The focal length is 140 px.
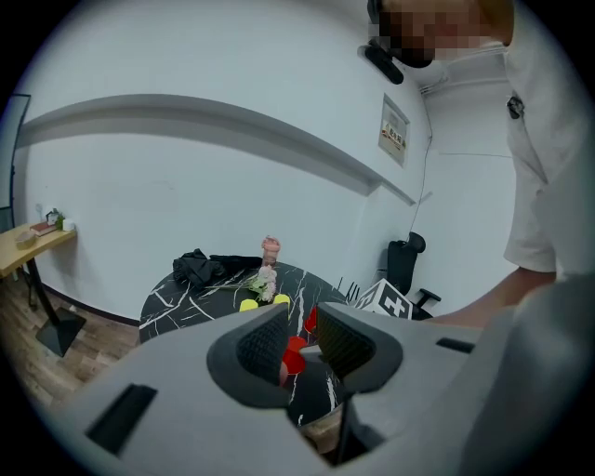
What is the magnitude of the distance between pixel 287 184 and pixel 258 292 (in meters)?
0.620

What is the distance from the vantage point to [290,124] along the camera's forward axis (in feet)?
1.885

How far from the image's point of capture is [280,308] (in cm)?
9.8

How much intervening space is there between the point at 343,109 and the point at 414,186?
1.065 m

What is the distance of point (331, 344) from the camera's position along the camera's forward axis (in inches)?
3.32

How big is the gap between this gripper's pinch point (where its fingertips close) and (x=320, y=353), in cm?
16.2

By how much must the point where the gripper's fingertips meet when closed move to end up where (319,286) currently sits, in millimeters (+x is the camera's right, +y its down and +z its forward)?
(93, 217, 586)

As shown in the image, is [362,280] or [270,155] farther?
[362,280]

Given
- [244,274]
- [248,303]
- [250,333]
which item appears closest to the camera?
[250,333]

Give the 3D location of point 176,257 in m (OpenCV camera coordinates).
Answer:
(-0.711, 0.134, 0.647)

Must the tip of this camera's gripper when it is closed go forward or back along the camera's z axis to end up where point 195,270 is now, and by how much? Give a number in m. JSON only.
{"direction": "forward", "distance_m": 0.327}

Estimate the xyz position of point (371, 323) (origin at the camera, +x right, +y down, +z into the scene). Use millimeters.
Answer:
(40, 49, 65)

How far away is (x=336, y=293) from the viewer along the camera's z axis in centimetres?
66.6

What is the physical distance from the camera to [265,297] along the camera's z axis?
45.5cm

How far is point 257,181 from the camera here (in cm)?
74.0

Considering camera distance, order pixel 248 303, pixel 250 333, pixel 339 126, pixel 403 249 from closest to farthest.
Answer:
pixel 250 333 < pixel 248 303 < pixel 339 126 < pixel 403 249

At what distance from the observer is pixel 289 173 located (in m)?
0.803

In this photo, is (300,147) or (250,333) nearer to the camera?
(250,333)

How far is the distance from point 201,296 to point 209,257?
0.380 meters

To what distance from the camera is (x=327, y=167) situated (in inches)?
35.27

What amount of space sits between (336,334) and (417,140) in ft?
6.223

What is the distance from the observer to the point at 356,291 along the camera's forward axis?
104.6 cm

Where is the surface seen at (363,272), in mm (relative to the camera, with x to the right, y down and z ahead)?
(596, 361, 1233)

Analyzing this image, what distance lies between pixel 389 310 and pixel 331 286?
2.034 ft

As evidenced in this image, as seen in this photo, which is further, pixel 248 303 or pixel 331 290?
pixel 331 290

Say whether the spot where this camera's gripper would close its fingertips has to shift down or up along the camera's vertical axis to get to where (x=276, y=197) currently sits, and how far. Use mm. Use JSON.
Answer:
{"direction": "up", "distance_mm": 275}

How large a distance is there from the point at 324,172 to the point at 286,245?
0.561 m
